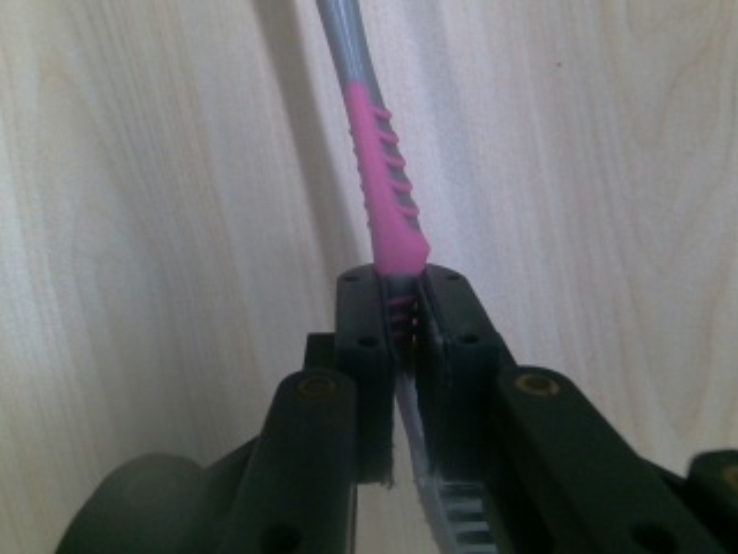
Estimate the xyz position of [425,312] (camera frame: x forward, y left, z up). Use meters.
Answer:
(0.091, -0.010, -0.006)

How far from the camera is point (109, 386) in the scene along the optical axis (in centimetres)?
15.1

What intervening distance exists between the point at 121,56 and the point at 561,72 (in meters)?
0.123

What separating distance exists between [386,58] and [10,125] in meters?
0.105

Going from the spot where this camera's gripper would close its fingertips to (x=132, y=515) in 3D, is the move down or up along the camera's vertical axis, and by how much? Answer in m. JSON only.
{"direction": "down", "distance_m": 0.017}

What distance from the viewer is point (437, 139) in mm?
146

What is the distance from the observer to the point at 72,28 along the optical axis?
130mm

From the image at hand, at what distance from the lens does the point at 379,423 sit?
8.1 cm

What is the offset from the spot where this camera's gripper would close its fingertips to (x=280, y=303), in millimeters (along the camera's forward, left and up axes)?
(38, 32, 0)

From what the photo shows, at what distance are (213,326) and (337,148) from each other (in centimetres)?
6.5

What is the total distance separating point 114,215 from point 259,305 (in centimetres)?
4.9

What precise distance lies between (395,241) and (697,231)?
0.114 meters

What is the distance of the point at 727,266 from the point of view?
16.2cm

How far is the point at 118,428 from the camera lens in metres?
0.154

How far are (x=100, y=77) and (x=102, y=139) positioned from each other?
0.017m

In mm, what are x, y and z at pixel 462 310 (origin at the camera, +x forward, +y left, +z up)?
(87, -16, -6)

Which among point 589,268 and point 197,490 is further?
point 589,268

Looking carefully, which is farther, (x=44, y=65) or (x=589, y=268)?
(x=589, y=268)

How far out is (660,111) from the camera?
0.151m

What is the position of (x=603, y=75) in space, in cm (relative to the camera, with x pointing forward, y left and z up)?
(14.7, -6.8, 5.9)

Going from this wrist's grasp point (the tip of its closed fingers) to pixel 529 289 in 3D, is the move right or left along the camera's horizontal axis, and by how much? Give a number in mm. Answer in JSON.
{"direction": "right", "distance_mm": 44}

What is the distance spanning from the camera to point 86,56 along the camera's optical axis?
132 mm

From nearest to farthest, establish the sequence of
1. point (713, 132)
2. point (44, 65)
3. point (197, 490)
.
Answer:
point (197, 490) < point (44, 65) < point (713, 132)

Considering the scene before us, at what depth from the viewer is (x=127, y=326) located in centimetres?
14.8

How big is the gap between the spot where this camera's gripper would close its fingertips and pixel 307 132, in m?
0.062

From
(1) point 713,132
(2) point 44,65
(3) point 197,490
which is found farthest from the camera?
(1) point 713,132
